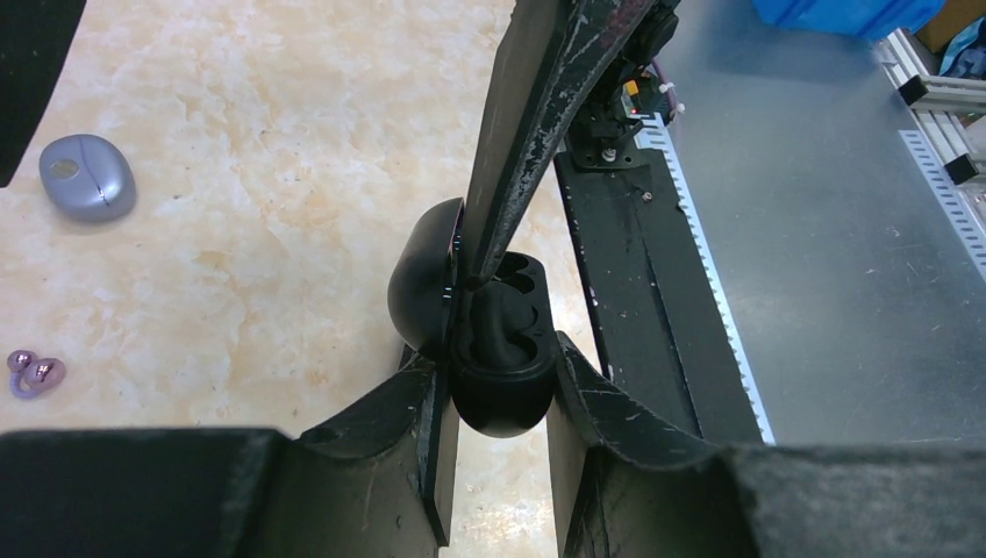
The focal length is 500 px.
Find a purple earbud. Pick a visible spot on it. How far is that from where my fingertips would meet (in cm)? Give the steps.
Where the fingertips would meet: pixel (501, 344), depth ≈ 14.9 cm
Purple earbud: pixel (35, 372), depth ≈ 28.7 cm
Ahead = object depth - fingertip depth = 28.7 - 14.9 = 13.8 cm
Right of the fingertips ≈ -26.9 cm
Down from the fingertips ≈ 3.5 cm
Total distance = √(ahead² + right² + down²) = √(13.8² + (-26.9)² + 3.5²) = 30.4 cm
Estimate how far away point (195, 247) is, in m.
0.35
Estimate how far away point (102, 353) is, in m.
0.31
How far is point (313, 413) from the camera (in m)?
0.33
